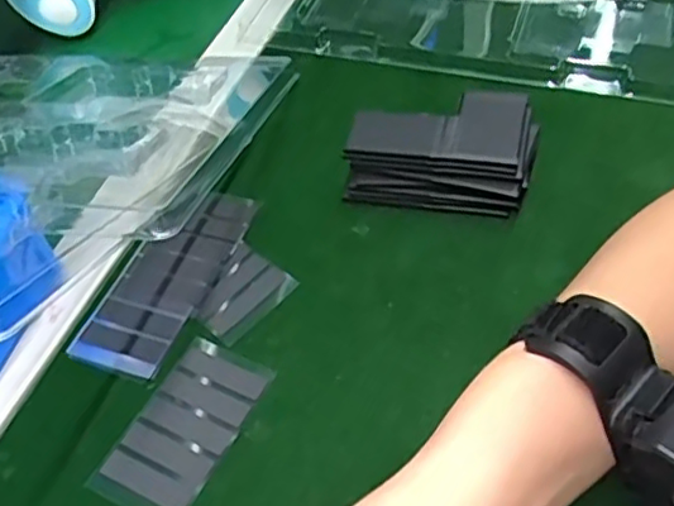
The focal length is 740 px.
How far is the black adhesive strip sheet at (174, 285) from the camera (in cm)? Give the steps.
Endpoints: (230, 194), (105, 368)
Real size ≈ 11.9 cm
Size in pixels = sqrt((230 - 105)^2 + (368 - 194)^2) = 214 px
Distance from the camera = focal length * real size / size in pixels = 740 * 11.9 / 214 = 41.1 cm
